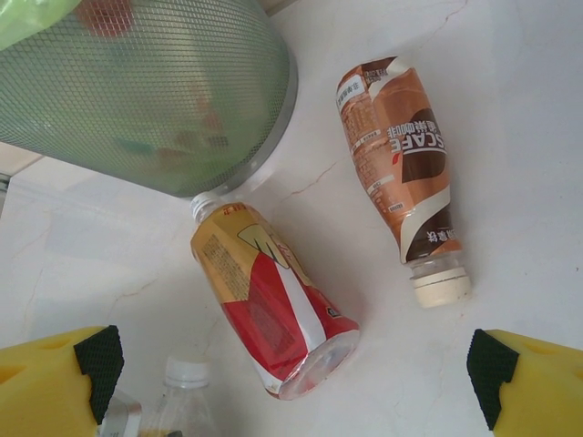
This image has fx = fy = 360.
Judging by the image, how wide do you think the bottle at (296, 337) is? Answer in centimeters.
6.2 cm
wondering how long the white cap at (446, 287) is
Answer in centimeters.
3.1 cm
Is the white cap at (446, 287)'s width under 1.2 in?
yes
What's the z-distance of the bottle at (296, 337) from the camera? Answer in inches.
8.1 in
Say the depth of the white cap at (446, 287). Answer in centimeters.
20.4 cm
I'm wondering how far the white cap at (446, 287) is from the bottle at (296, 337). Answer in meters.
0.091 m
